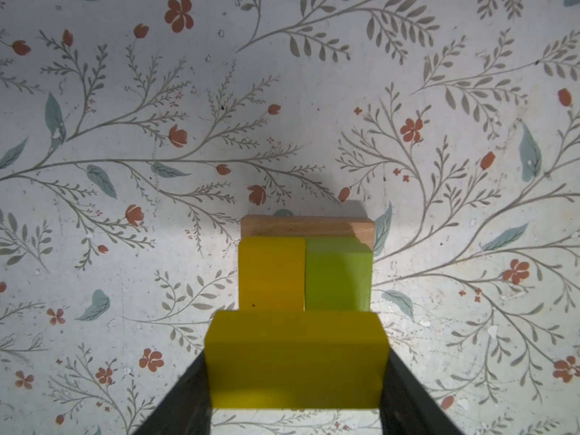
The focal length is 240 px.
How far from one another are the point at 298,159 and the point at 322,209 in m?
0.032

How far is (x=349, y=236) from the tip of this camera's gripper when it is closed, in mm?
66

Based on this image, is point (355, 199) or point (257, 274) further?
point (355, 199)

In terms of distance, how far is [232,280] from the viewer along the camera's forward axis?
0.519 feet

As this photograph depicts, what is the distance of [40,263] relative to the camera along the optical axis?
0.532 feet

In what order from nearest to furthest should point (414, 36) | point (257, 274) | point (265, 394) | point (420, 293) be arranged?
point (265, 394)
point (257, 274)
point (414, 36)
point (420, 293)

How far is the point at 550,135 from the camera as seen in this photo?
136mm

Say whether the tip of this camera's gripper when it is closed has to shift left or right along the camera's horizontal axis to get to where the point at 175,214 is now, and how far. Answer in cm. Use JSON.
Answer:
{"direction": "left", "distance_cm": 7.2}

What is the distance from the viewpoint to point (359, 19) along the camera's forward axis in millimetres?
132

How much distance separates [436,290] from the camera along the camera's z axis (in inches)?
6.04

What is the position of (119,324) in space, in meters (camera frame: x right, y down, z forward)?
(-0.114, 0.067, 0.167)

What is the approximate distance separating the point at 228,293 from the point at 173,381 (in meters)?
0.073

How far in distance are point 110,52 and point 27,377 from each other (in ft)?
0.695

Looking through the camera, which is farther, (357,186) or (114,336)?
(114,336)

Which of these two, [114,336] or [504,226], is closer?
[504,226]

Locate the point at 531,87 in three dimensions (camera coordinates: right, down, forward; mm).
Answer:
(135, -68, 133)

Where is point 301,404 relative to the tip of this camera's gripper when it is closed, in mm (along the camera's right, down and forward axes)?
(3, 10, -8)

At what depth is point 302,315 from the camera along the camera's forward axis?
9.0 cm

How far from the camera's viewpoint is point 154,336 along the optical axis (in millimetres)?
167

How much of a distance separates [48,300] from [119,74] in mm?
145

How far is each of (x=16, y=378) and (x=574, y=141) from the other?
1.270ft

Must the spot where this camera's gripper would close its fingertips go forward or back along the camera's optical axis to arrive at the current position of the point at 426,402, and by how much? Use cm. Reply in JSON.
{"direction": "back", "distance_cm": 2.9}

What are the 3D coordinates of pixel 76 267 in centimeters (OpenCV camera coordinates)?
(-13.8, 3.0, 16.2)

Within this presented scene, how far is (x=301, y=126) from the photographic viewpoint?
5.59 inches

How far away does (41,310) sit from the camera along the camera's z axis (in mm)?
167

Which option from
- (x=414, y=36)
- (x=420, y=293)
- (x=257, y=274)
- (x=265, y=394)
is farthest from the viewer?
(x=420, y=293)

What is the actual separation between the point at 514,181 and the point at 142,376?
0.875 feet
